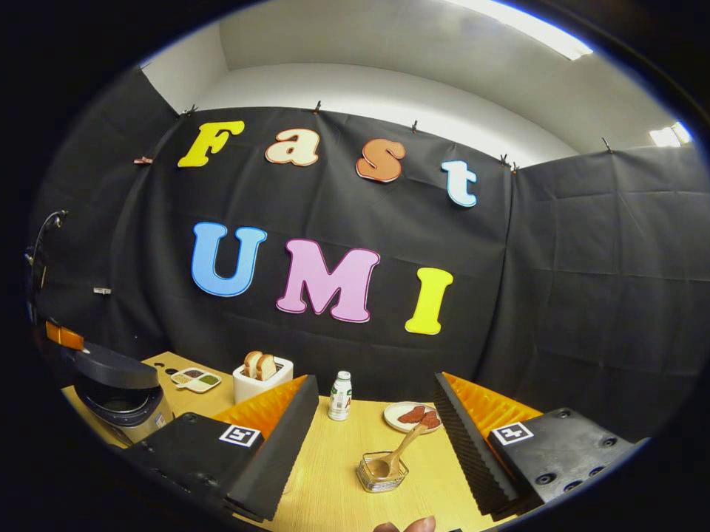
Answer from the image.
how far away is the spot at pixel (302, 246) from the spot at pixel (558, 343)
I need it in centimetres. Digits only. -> 114.6
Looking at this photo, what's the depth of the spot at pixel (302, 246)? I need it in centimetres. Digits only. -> 89.9
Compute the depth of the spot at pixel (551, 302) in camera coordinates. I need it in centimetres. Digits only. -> 75.9
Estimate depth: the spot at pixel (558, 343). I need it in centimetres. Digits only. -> 65.7
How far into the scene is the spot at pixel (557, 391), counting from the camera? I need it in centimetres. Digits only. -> 55.3
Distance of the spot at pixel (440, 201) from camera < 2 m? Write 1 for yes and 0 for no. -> 1
